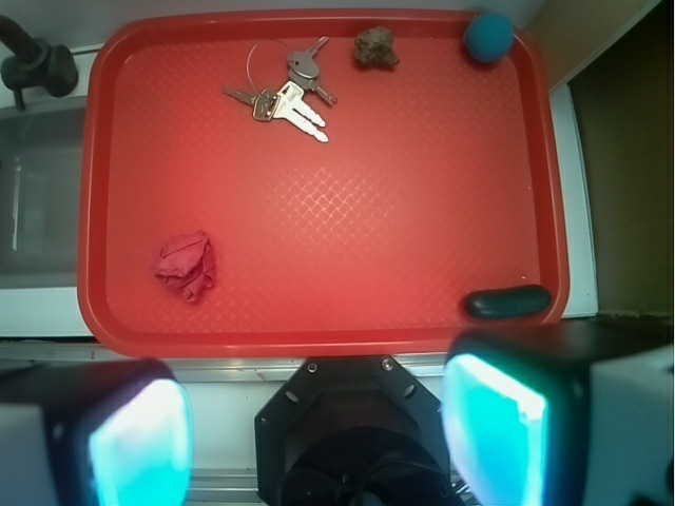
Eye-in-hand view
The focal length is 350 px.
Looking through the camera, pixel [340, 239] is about 11.7 in away.
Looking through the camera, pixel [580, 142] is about 12.4 in away.
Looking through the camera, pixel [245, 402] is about 11.3 in away.
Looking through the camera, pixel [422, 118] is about 12.1 in away.
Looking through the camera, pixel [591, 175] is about 12.1 in away.
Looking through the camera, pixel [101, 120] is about 11.6 in away.
